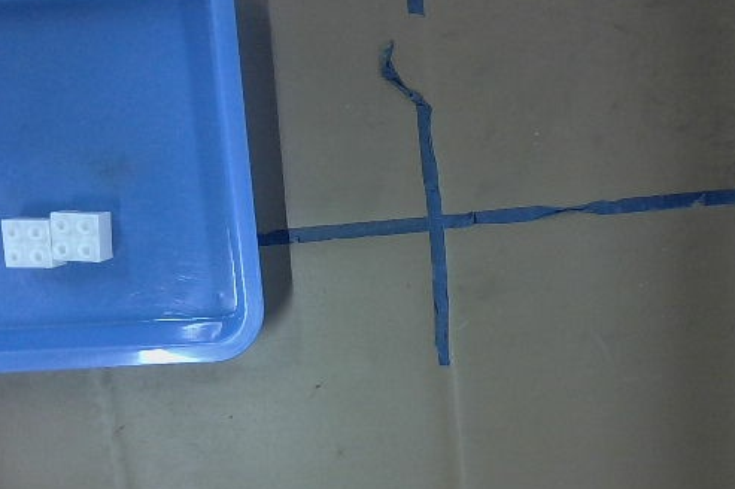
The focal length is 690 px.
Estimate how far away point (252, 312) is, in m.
0.451
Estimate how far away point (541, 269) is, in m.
0.475
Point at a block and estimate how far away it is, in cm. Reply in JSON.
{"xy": [81, 233], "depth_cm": 45.1}
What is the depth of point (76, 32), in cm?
44.5
